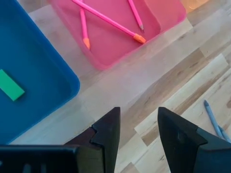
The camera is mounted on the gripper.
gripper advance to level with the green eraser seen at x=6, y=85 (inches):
4.8
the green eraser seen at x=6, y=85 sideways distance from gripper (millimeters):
left by 192
